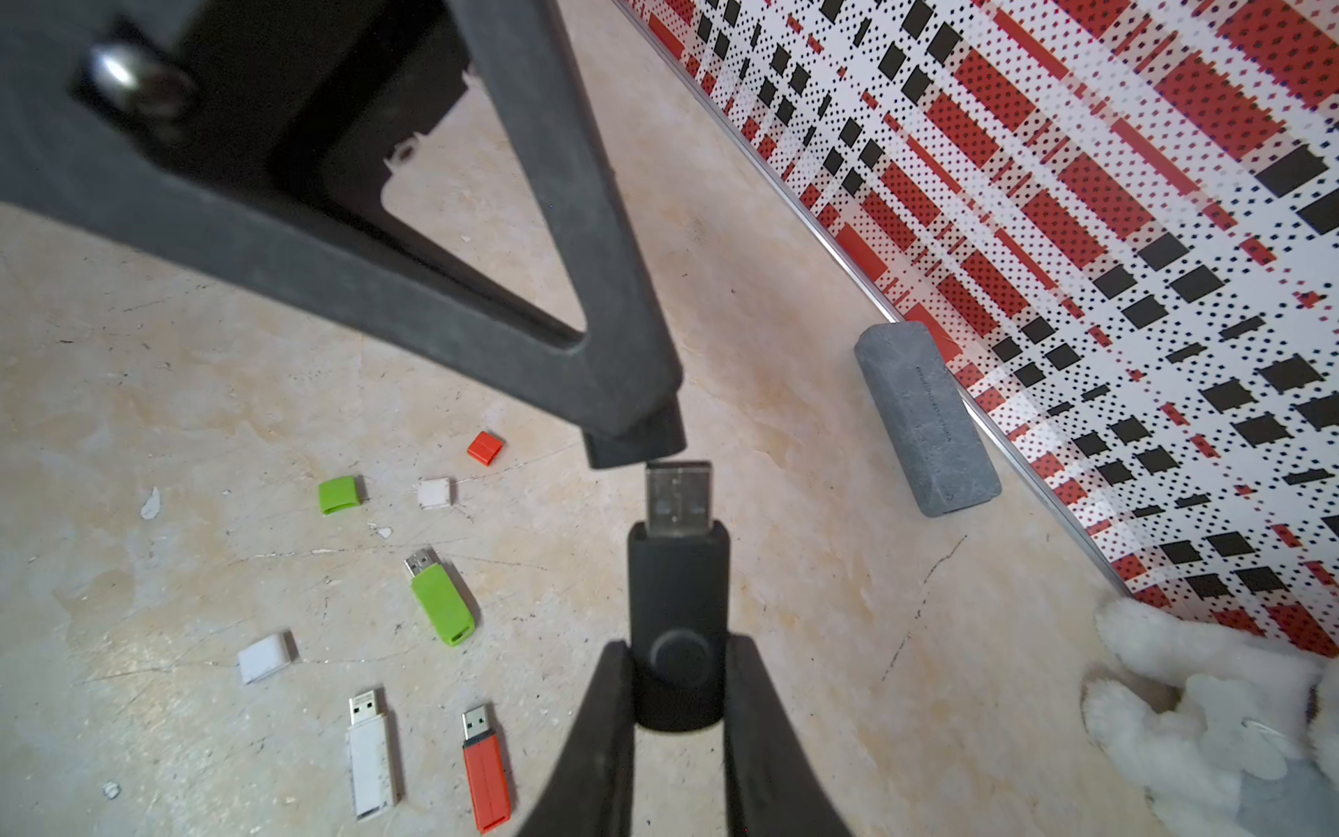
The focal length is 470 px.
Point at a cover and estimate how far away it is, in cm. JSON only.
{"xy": [637, 442], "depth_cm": 7.6}
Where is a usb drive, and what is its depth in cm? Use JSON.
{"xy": [676, 609], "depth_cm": 8.7}
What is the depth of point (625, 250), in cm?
6.2
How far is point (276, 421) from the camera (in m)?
0.295
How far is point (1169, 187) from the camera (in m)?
0.327
